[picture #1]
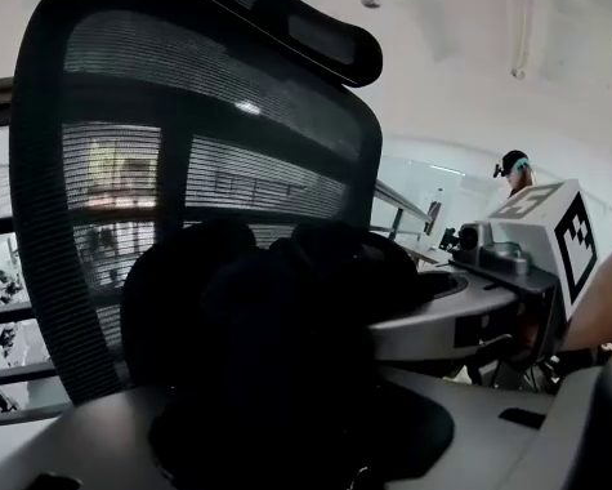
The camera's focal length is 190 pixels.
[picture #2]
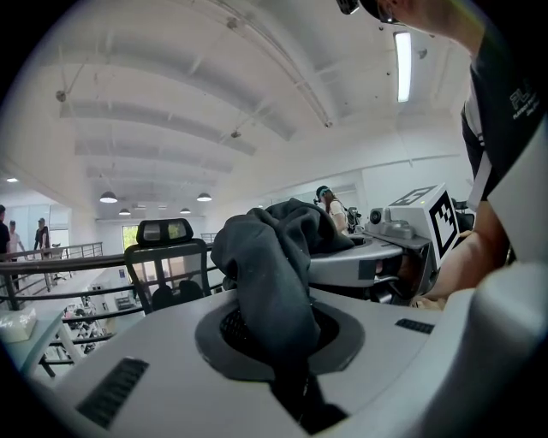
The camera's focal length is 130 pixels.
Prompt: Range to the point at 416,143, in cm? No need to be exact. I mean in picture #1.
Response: ~289cm

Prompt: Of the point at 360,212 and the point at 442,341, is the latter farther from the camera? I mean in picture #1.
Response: Nope

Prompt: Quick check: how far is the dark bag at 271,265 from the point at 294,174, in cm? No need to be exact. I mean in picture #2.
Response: ~368cm

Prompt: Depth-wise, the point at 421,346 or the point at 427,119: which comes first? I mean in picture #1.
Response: The point at 421,346

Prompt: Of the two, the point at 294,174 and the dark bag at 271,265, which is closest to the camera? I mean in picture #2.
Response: The dark bag at 271,265

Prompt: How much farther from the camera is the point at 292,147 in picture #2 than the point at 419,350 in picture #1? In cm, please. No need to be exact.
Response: 331cm

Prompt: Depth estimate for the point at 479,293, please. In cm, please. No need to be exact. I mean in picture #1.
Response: ~9cm

